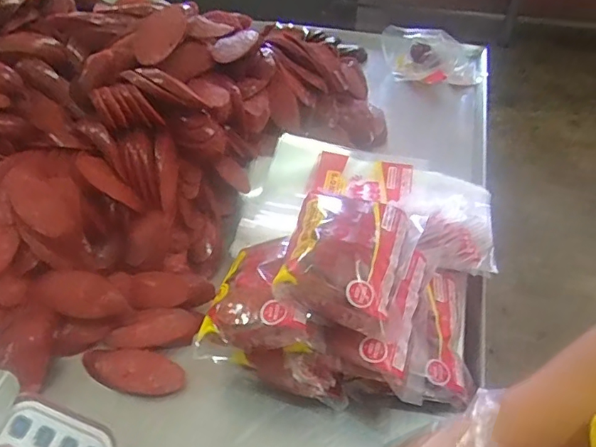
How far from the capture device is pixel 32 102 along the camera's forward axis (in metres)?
0.57

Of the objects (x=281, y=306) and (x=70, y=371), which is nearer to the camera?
(x=281, y=306)

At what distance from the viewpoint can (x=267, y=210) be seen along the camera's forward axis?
0.56 meters

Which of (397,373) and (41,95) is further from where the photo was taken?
(41,95)

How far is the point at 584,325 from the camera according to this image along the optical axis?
1514mm

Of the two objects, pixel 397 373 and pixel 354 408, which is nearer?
pixel 397 373

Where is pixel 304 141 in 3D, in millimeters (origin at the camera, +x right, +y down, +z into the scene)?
(8, -100, 620)

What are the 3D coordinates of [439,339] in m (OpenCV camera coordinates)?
(0.124, 0.101, 0.444)

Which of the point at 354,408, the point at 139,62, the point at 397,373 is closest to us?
the point at 397,373

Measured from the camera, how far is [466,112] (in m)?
0.78

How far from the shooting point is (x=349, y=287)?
1.254 ft

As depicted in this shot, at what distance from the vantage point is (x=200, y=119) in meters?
0.54

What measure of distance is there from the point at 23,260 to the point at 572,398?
1.553ft

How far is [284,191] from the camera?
1.903 feet

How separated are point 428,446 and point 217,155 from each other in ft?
1.18

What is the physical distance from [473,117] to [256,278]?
1.727 ft

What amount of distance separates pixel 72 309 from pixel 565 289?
1.59 m

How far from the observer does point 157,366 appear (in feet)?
1.51

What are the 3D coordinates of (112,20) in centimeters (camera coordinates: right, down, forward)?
(-22.1, -24.2, 60.6)

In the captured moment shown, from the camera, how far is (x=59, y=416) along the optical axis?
1.211 ft

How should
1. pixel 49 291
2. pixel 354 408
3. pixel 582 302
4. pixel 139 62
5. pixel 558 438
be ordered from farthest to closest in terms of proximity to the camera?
pixel 582 302, pixel 139 62, pixel 49 291, pixel 354 408, pixel 558 438

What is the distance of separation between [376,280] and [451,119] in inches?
19.28

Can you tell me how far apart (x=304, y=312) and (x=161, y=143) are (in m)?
0.25
